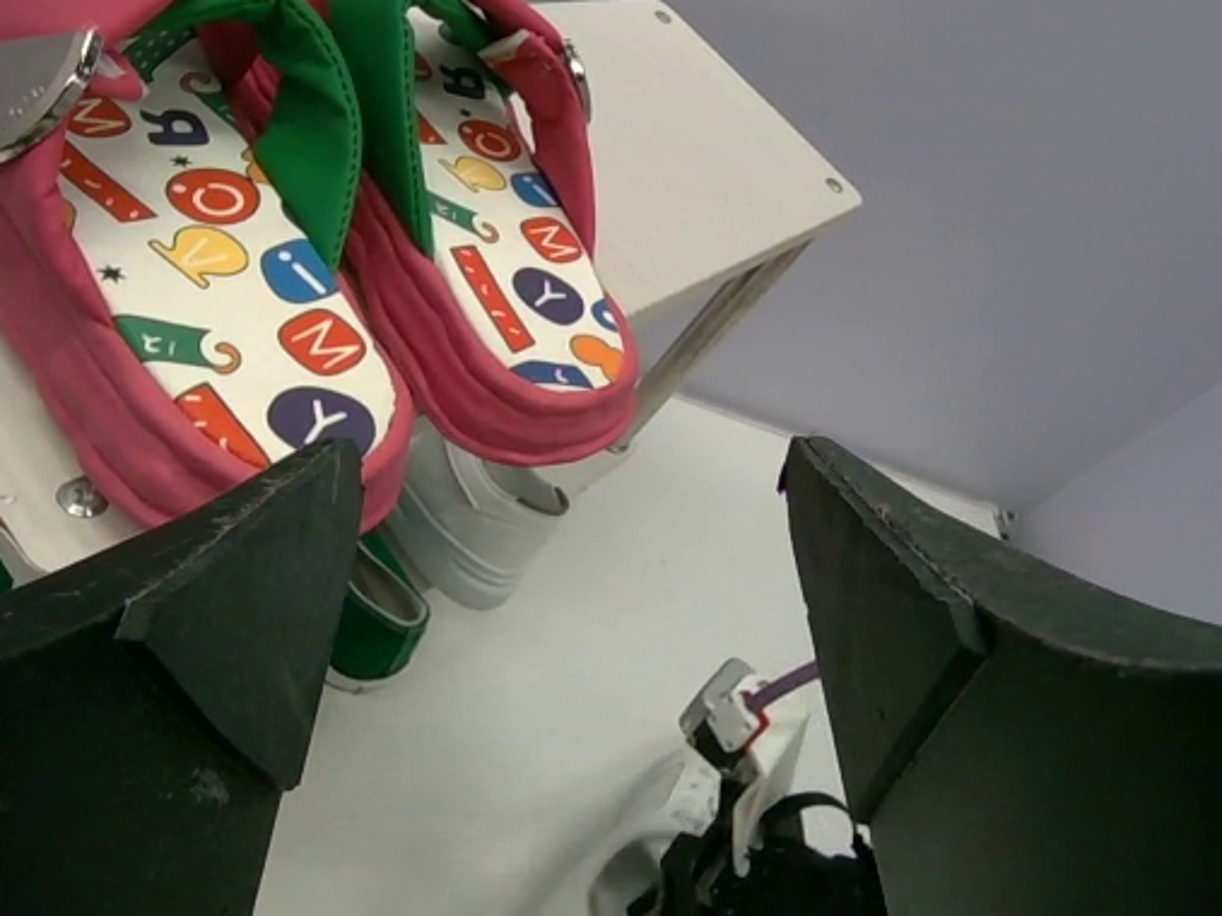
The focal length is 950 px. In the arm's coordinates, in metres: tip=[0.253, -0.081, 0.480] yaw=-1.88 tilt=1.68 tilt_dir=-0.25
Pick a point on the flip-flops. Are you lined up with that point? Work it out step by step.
Flip-flops: pixel (244, 220)
Where the gripper would land, going straight down: (399, 671)
Offset right in the picture ≈ -0.065 m
Offset up in the picture ≈ 0.121 m
Picture right, in the arm's axes = (cos(yaw), sin(yaw)) = (cos(-1.88), sin(-1.88)) = (-0.304, -0.953)
Picture up, in the arm's axes = (-sin(yaw), cos(yaw)) = (0.953, -0.304)
Move = offset right × picture right + offset up × picture up = -0.065 × (-0.304, -0.953) + 0.121 × (0.953, -0.304) = (0.135, 0.025) m
Goal = tip + move = (0.253, -0.081) + (0.135, 0.025) = (0.388, -0.056) m
Distance to move = √(0.135² + 0.025²) = 0.137 m
Lined up (within 0.02 m)? 0.137 ≥ 0.02, so no
